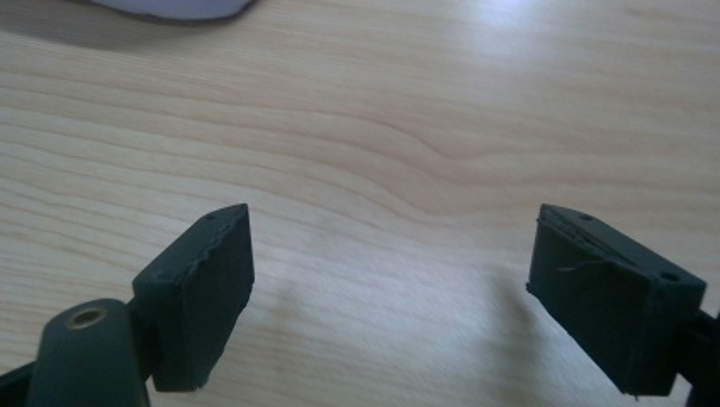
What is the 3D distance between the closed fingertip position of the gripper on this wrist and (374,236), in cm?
1.1

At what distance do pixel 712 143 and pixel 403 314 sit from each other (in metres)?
0.13

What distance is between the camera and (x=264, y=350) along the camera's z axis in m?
0.11

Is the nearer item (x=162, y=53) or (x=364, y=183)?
(x=364, y=183)

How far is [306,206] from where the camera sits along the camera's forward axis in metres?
0.13

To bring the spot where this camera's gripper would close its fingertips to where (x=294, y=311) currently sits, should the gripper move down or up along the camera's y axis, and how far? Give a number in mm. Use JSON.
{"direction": "down", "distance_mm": 26}

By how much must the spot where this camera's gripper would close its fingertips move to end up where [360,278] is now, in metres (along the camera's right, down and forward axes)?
(-0.008, 0.017, 0.003)

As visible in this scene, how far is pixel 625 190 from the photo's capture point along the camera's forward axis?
126 millimetres

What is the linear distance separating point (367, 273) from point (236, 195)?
2.19 inches

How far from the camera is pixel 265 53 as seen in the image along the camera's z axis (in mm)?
174

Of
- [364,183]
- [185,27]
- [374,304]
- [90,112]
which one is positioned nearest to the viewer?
[374,304]

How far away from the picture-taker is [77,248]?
0.12 metres

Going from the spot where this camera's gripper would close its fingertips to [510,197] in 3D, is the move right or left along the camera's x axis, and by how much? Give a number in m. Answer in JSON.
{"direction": "right", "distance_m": 0.043}

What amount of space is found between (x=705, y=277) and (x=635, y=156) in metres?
0.04

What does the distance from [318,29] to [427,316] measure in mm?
145

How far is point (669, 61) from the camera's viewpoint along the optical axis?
0.516 ft

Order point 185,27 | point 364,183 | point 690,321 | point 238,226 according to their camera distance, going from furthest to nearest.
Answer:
point 185,27 → point 364,183 → point 238,226 → point 690,321

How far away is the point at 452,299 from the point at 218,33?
0.17 m

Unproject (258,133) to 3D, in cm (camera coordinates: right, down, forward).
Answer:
(-4.0, -2.8, 14.8)

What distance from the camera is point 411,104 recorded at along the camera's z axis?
15.2cm

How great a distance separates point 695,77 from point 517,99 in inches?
2.97

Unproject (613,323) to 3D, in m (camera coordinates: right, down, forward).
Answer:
(0.046, 0.022, 0.067)

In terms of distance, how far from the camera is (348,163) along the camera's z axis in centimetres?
13.8

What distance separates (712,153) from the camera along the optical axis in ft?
0.43

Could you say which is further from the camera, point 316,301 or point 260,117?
point 260,117

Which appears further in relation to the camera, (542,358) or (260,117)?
(260,117)

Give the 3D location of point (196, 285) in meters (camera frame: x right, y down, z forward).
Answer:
(-0.029, 0.015, 0.066)
